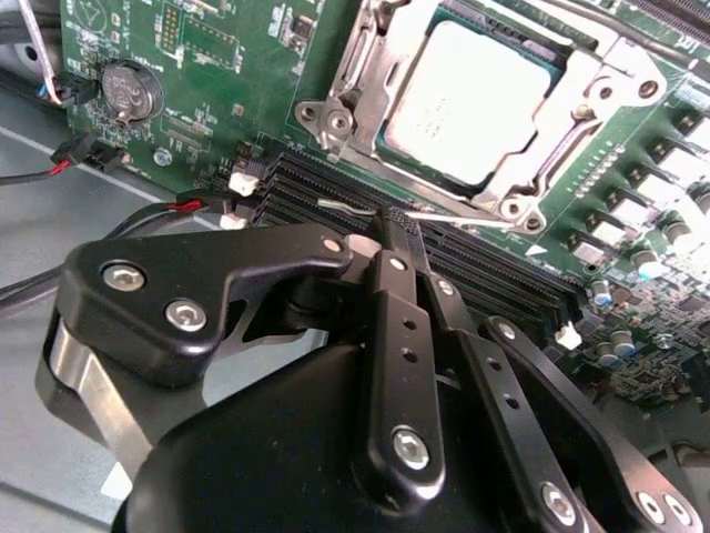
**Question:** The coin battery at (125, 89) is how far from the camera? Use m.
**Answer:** ~0.162 m

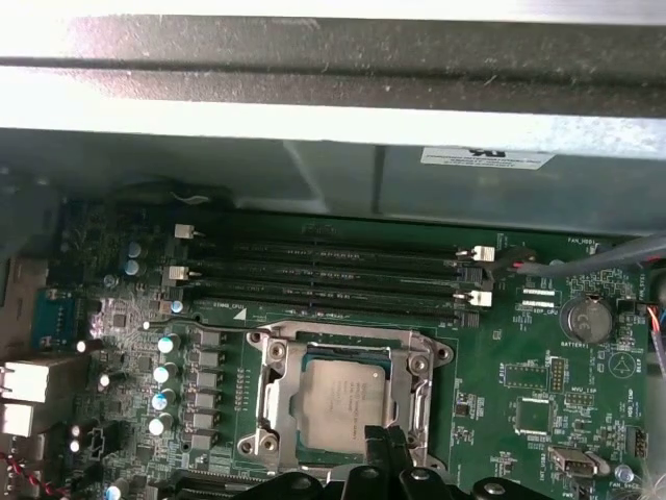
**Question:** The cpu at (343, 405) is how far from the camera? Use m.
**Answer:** ~0.196 m

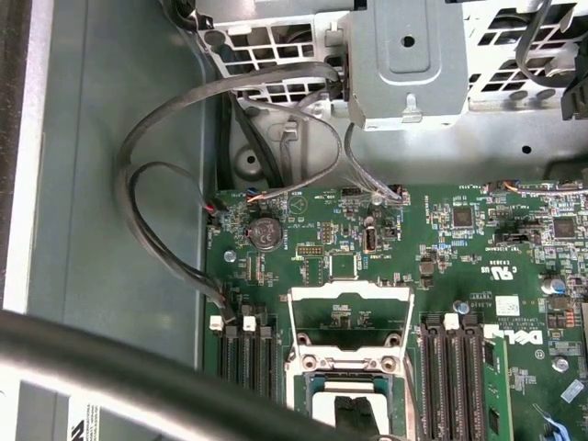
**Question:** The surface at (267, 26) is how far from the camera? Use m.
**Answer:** ~0.175 m

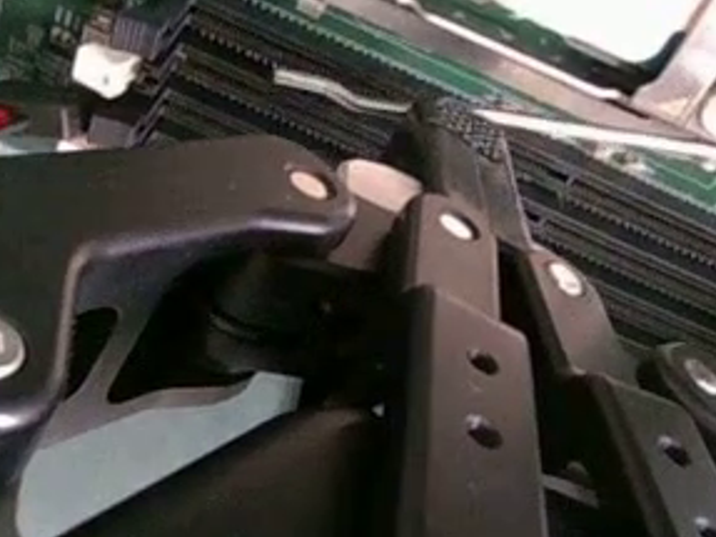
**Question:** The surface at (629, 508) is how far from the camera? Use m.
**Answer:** ~0.087 m

